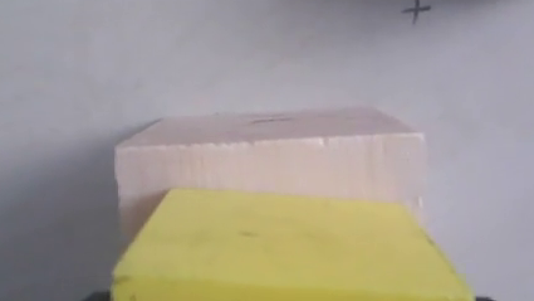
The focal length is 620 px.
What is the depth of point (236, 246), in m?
0.12
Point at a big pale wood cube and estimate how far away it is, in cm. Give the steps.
Position in the image: (347, 153)
Edges: (117, 181), (426, 160)
Size in the image = sqrt((426 - 117)^2 + (181 - 160)^2) = 310 px
Real size ≈ 7.9 cm
Distance = focal length * real size / size in the image = 620 * 7.9 / 310 = 15.8 cm
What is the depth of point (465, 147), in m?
0.24
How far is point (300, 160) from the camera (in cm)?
15.7
